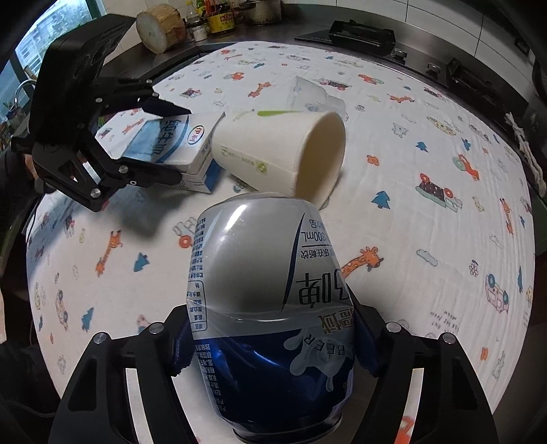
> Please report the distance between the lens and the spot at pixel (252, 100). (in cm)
Approximately 25.0 centimetres.
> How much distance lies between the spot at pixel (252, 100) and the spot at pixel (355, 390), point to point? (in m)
My estimate is 0.323 metres.
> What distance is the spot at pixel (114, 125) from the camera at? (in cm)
Somewhere near 30.4 centimetres.
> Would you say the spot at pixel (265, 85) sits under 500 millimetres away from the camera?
Yes.
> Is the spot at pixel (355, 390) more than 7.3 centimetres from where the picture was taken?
Yes.
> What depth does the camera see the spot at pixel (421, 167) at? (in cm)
Somewhere near 17.2 centimetres.
